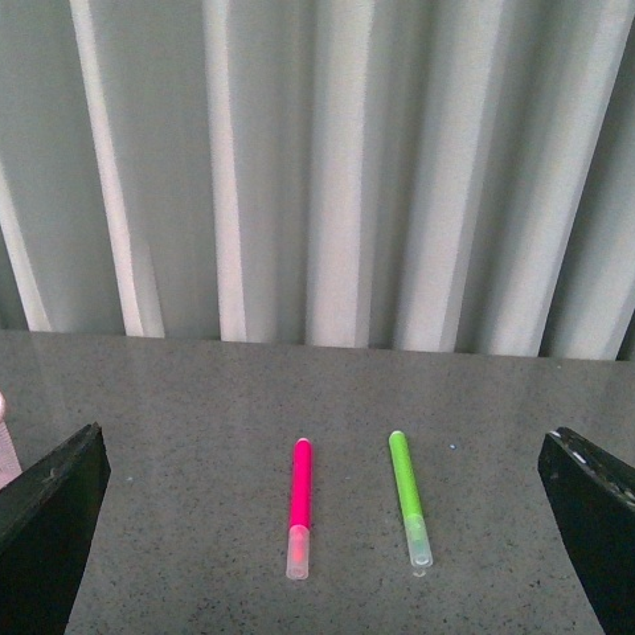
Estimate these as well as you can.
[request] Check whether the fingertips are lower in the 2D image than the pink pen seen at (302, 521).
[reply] no
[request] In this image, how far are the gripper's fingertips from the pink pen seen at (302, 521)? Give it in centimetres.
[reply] 33.2
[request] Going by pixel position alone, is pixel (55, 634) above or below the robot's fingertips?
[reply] below
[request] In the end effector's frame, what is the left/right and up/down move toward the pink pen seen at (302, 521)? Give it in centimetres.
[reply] right: 1.5, then down: 26.6
